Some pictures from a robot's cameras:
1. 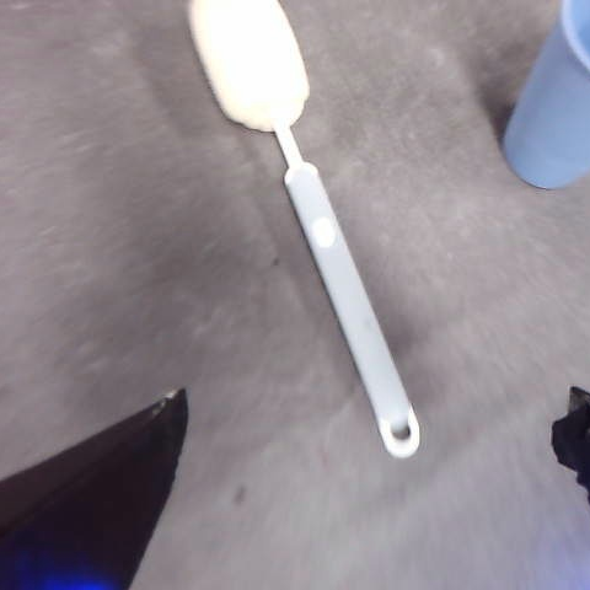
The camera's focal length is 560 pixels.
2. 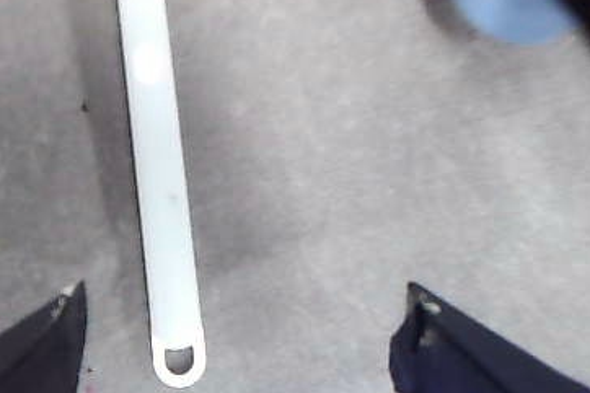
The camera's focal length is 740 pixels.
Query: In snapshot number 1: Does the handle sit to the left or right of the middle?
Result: right
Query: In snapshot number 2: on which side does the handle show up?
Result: left
